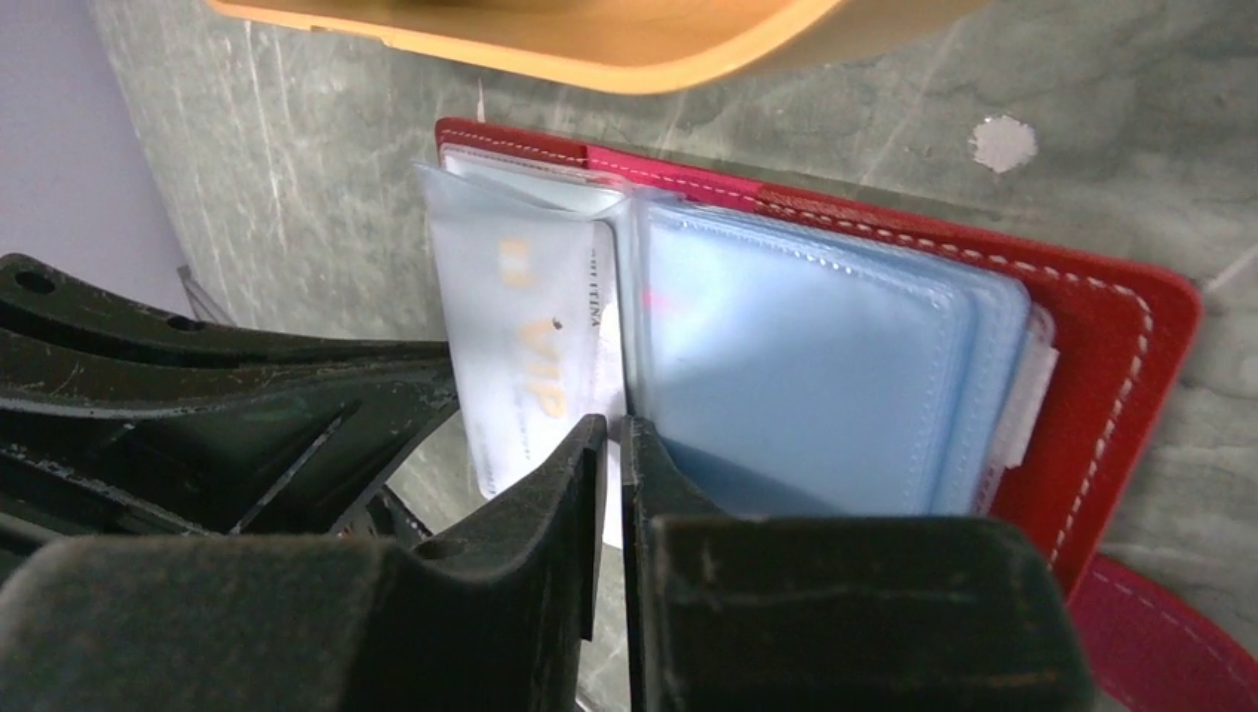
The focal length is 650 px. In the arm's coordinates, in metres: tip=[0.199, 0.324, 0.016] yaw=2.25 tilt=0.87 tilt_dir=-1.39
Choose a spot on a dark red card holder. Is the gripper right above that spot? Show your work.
Dark red card holder: pixel (1125, 304)
Where the gripper would land: (641, 419)
Gap right in the picture ≈ 0.083 m
Gap up in the picture ≈ 0.058 m
Picture right, in the arm's axes = (cos(yaw), sin(yaw)) = (cos(2.25), sin(2.25)) = (-0.628, 0.778)
Picture up, in the arm's axes = (-sin(yaw), cos(yaw)) = (-0.778, -0.628)
Move = gap right * picture right + gap up * picture up = 0.083 * (-0.628, 0.778) + 0.058 * (-0.778, -0.628) = (-0.097, 0.028) m
New position = tip + move = (0.199, 0.324) + (-0.097, 0.028) = (0.102, 0.352) m
Distance to move = sqrt((-0.097)^2 + 0.028^2) = 0.101 m
Lined up (within 0.02 m)? 0.101 >= 0.02, so no
